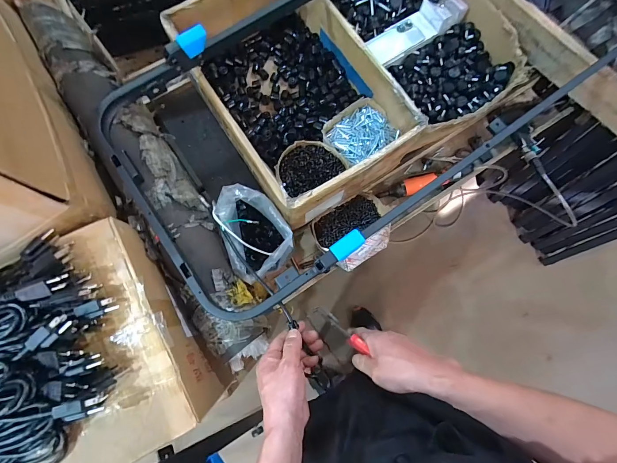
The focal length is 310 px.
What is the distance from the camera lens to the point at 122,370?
0.451 metres

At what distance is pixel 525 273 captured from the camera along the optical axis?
4.791ft

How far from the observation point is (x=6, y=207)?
402 mm

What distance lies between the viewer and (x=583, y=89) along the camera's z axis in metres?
0.772

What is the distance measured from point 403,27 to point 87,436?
104.8 centimetres

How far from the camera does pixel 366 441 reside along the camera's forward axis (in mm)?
507

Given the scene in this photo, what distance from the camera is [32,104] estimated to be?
48.3 cm

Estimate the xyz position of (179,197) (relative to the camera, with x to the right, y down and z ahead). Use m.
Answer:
(-0.240, -0.064, 0.580)

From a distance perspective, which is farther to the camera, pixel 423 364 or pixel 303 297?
pixel 303 297

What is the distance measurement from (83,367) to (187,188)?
0.336m

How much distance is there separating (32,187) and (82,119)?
26.5 centimetres

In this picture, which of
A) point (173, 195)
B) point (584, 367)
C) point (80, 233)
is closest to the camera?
point (80, 233)

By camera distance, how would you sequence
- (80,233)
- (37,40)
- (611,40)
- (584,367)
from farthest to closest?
(584,367), (611,40), (37,40), (80,233)

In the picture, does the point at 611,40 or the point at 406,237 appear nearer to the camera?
the point at 611,40

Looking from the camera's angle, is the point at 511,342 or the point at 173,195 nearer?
the point at 173,195

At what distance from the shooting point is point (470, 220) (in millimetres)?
1564

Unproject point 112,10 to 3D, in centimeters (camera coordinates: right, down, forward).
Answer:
(-95.5, -107.3, 151.8)

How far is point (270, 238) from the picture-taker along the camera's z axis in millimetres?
691

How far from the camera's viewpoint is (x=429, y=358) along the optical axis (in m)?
0.432

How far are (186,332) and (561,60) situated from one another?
3.415 ft

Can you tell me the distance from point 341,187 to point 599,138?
1.004 meters

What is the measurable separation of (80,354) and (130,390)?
8.4 cm

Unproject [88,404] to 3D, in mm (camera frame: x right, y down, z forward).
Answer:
(-279, 220, 396)
